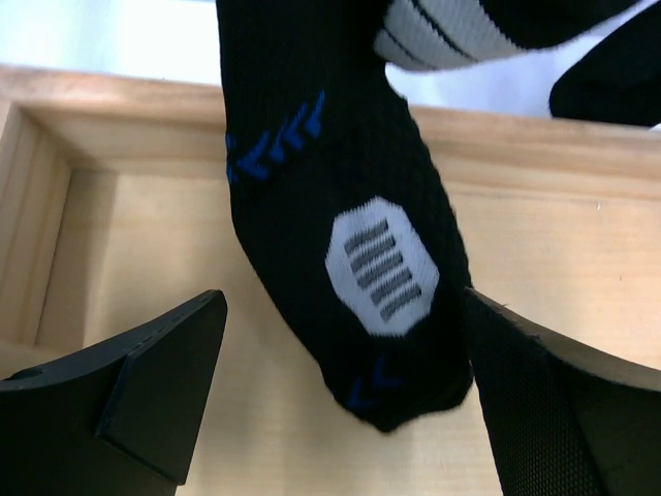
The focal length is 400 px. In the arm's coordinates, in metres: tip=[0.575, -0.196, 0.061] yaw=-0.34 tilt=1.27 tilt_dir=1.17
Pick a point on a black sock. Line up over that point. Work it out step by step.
Black sock: pixel (347, 233)
Spot straight below the gripper: (338, 300)
Error right in the image ≈ -0.001 m
Error up in the image ≈ 0.015 m
Image right, in the arm's axes = (cos(yaw), sin(yaw)) = (cos(-0.34), sin(-0.34)) = (0.943, -0.333)
Image up, in the arm's axes = (-sin(yaw), cos(yaw)) = (0.333, 0.943)
Move = error right × image right + error up × image up = -0.001 × (0.943, -0.333) + 0.015 × (0.333, 0.943) = (0.004, 0.014) m
New position = tip + move = (0.575, -0.196) + (0.004, 0.014) = (0.579, -0.182) m
Length of the move = √(0.004² + 0.014²) = 0.015 m
Lined up before the move (within 0.02 m)? 0.015 < 0.02, so yes
